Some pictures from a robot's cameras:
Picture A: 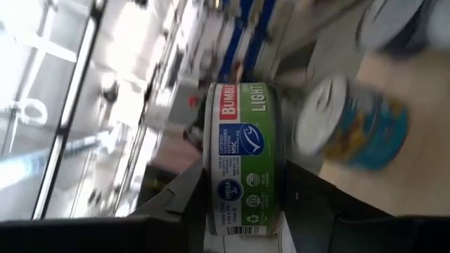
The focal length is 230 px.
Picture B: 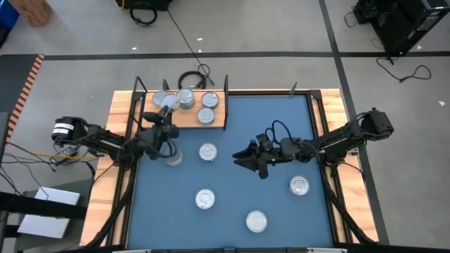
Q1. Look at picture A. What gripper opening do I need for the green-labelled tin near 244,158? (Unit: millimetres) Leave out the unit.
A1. 31

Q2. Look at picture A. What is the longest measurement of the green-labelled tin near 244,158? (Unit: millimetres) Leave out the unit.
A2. 69

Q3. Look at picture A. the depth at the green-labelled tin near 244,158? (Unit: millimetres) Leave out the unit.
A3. 89

